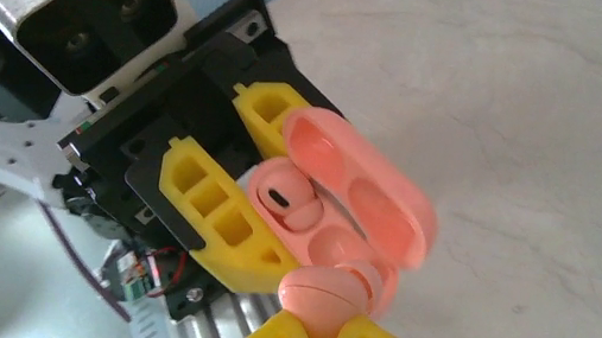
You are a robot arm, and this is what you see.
Question: Check this for me: is the earbud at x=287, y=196 narrower than 0.01 metres? Write 1 for yes and 0 for no.
Answer: 0

Question: Looking through the camera, how would the salmon-pink charging case at x=363, y=187 have to move, left/right, up/down and forward/back, to end up at the earbud at x=287, y=196? In metres, please. No need to be exact.
Answer: 0.02 to the left, then 0.00 down, then 0.01 forward

